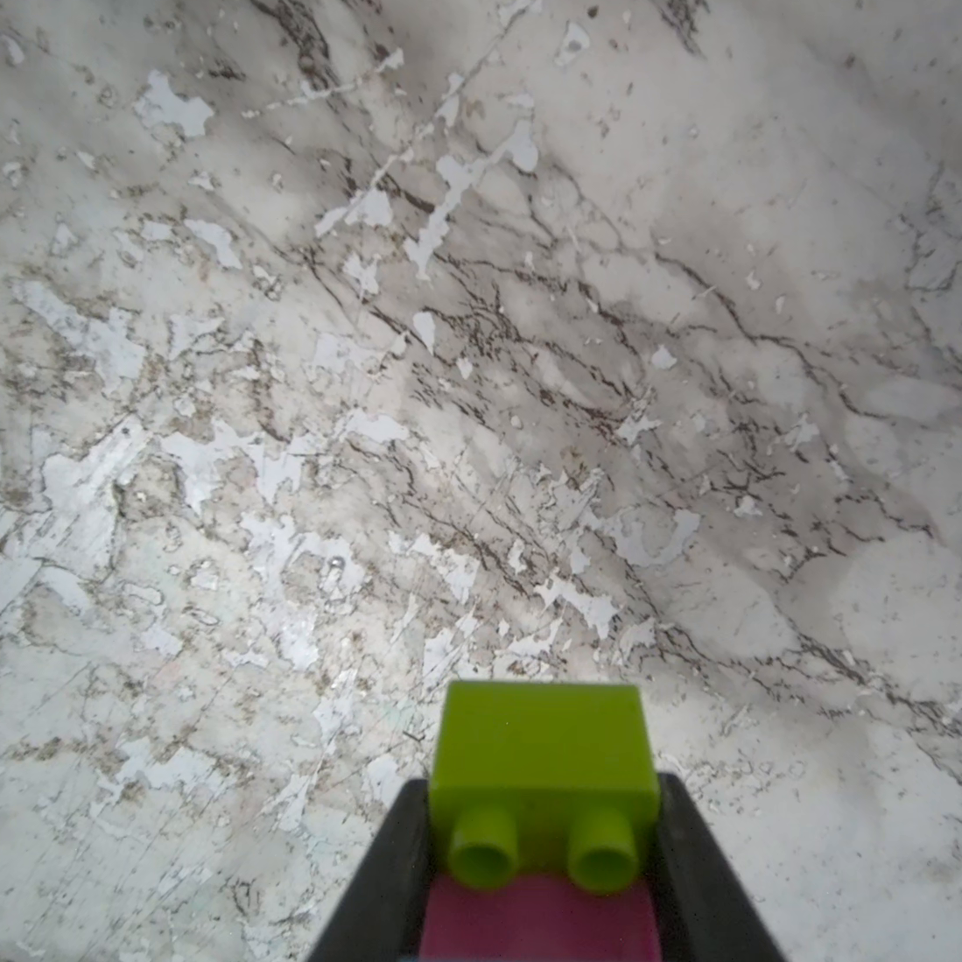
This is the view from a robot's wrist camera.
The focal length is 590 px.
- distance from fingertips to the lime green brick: 2.1 cm
